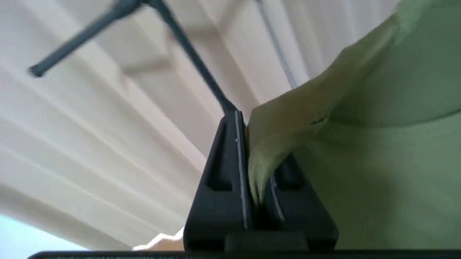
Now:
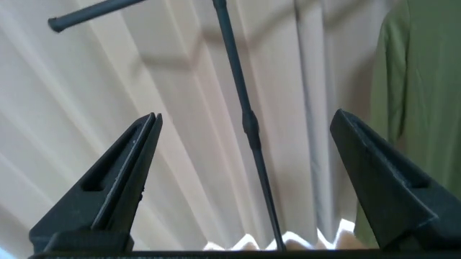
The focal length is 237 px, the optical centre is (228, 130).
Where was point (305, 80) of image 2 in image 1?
[281, 53]
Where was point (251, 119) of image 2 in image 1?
[229, 108]
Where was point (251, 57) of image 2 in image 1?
[224, 42]
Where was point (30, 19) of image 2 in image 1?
[23, 60]
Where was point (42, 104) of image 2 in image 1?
[58, 126]
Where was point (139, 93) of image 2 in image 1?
[134, 99]
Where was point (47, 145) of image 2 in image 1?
[75, 158]
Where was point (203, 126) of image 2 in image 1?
[199, 115]
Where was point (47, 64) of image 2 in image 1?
[50, 93]
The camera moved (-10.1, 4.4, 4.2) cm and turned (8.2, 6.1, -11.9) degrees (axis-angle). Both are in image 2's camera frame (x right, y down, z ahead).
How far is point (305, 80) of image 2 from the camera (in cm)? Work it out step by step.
Same point in image 1: (281, 53)
Lens distortion: small
Corrected for the turn = (281, 53) rotated by (-8.2, -6.1, 11.9) degrees = (264, 99)
Parallax in x = 264 - 305 = -41 px
Pixels from centre = 264 - 228 = 36 px
Depth = (focal length * move right - pixels from centre * move ahead) / parallax = (237 * (-10.1) - 36 * 4.2) / (-41) = (-2393.7 - 151.2) / (-41) = -2544.9 / (-41) = 62.1 cm
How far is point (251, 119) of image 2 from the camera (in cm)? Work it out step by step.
Same point in image 1: (229, 108)
Lens distortion: small
Corrected for the turn = (229, 108) rotated by (-8.2, -6.1, 11.9) degrees = (205, 140)
Parallax in x = 205 - 251 = -46 px
Pixels from centre = 205 - 228 = -23 px
Depth = (focal length * move right - pixels from centre * move ahead) / parallax = (237 * (-10.1) - (-23) * 4.2) / (-46) = (-2393.7 - (-96.6)) / (-46) = -2297.1 / (-46) = 49.9 cm
